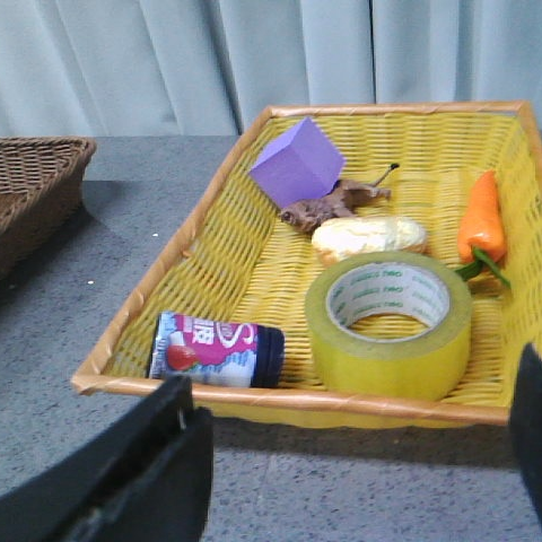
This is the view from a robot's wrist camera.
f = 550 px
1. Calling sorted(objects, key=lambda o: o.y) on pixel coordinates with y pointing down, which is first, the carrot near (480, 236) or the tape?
the carrot
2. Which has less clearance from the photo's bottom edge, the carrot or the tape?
the tape
